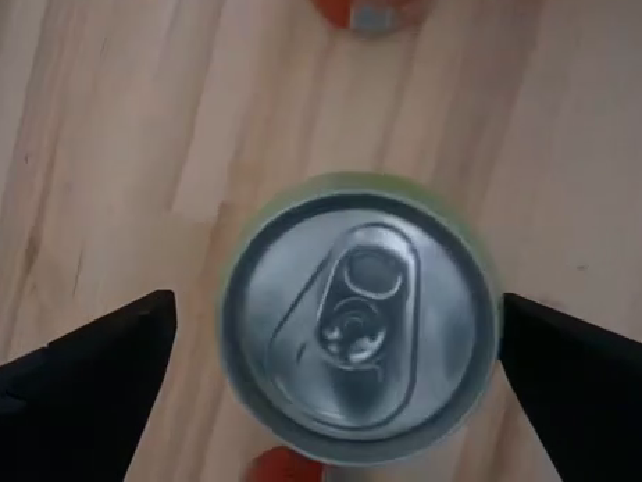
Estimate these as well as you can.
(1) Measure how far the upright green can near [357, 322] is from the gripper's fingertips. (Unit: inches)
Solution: About 1.0 in.
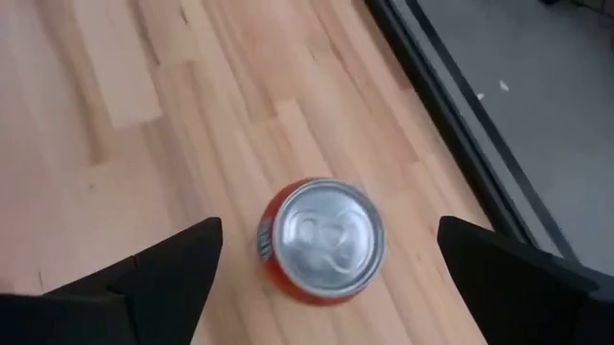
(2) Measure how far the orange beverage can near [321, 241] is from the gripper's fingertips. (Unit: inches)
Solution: About 1.4 in.
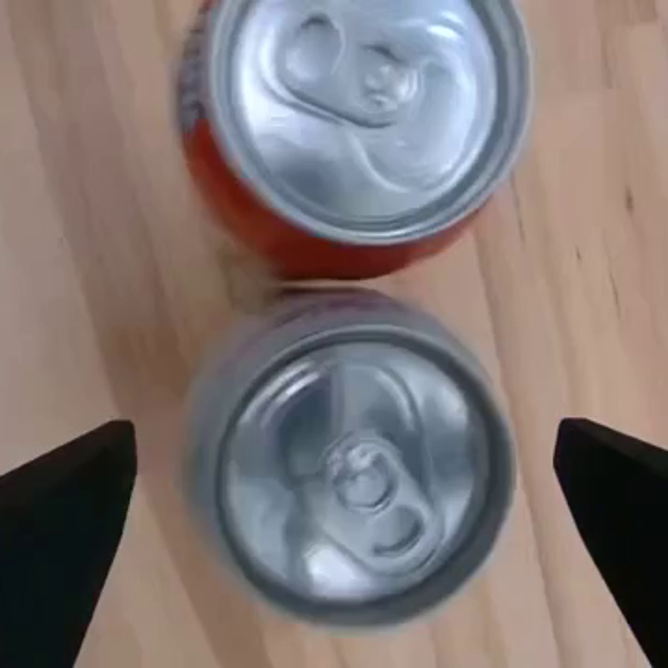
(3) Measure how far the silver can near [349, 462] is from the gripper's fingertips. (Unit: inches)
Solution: About 0.3 in.
